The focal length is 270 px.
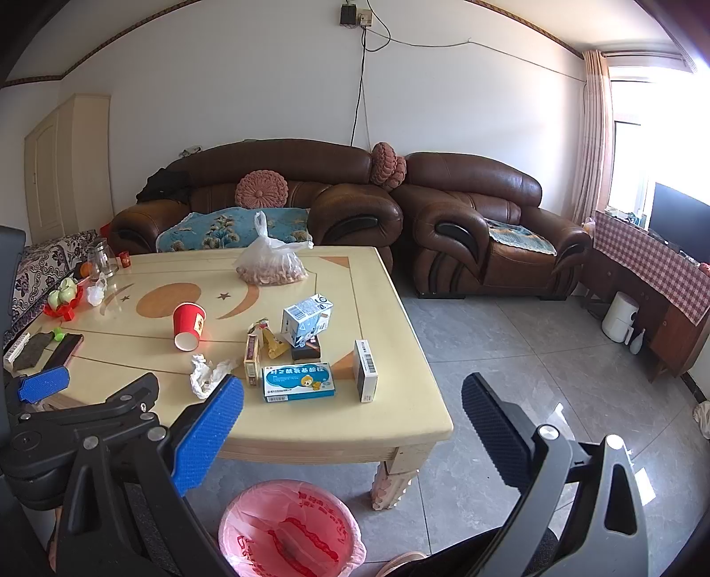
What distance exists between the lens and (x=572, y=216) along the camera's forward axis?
2.129 meters

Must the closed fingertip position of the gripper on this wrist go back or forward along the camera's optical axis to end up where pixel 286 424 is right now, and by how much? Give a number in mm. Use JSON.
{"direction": "forward", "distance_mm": 235}

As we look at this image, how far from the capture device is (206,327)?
0.551 metres

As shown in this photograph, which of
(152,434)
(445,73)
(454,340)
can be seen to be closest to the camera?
(152,434)

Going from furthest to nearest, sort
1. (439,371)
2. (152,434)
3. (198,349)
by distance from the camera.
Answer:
(439,371), (198,349), (152,434)

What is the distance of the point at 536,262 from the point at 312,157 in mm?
1677

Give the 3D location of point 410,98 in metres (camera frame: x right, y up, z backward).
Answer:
(0.474, 1.621, -1.730)

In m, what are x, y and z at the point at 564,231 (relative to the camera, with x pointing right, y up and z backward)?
(1.523, 0.483, -1.466)

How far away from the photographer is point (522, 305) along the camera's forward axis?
164.3 centimetres

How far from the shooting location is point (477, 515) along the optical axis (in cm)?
55.1

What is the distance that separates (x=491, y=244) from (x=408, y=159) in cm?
96.9

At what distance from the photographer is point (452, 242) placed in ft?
4.736

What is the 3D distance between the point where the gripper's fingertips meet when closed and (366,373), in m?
0.264

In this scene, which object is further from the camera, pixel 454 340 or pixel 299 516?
pixel 454 340

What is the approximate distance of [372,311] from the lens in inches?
25.33

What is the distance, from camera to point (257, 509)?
426mm

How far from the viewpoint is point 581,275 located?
65.69 inches

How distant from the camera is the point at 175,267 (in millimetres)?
825

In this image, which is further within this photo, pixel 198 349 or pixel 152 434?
pixel 198 349

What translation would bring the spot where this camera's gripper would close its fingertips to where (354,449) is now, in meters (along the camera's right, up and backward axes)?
(0.003, -0.179, -0.222)

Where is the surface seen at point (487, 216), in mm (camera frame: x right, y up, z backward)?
(1041, 639, -1845)

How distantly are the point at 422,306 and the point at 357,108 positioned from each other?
1.599 metres

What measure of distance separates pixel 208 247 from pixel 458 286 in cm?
148.5

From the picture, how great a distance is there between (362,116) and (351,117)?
0.288 ft

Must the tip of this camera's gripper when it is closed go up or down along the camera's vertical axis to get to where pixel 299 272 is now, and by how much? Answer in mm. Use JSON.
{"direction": "up", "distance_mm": 112}

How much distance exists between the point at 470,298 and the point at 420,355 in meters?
1.337

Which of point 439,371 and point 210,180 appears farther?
point 210,180
